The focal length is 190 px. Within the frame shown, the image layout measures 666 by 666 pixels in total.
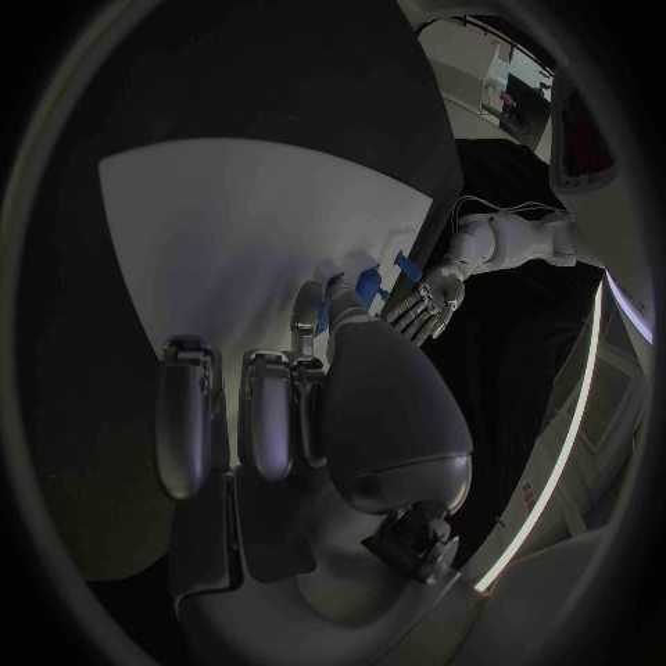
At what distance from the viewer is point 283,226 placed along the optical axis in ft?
0.303

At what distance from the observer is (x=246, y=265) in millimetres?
88

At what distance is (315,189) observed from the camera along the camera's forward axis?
0.304ft

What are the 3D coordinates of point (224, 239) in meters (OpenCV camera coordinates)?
(-0.046, -0.033, 0.071)

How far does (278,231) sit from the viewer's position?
0.091m

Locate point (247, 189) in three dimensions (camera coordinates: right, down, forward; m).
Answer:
(-0.034, -0.049, 0.066)

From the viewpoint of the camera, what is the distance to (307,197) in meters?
0.092

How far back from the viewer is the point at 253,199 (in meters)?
0.071

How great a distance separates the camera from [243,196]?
67 millimetres

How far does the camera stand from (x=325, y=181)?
0.094 meters

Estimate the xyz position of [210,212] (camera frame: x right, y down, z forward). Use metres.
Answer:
(-0.047, -0.038, 0.060)

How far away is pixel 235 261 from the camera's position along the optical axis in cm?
8.2
